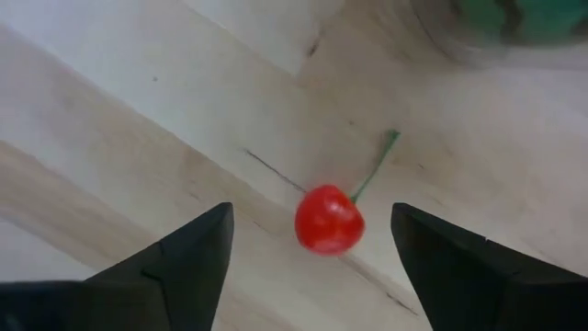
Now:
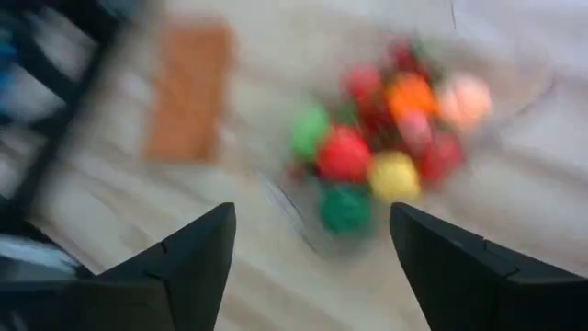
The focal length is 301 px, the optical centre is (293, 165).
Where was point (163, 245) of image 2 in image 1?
on the gripper
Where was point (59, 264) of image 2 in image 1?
out of view
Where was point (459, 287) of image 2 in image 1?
on the gripper
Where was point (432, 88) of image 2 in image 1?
out of view
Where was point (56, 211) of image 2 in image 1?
out of view
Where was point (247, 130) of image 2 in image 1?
out of view
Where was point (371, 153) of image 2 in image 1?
out of view
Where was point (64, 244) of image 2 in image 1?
out of view
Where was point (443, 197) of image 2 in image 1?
out of view
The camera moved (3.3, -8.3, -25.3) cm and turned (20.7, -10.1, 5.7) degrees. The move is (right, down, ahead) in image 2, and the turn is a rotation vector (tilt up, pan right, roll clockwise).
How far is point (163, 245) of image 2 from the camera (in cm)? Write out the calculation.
Same point in image 1: it moves with the camera, so can't triangulate
Depth by eye ≈ 7.2 cm
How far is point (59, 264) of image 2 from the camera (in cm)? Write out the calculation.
Same point in image 1: out of view, so can't triangulate
Depth by eye ≈ 44.9 cm
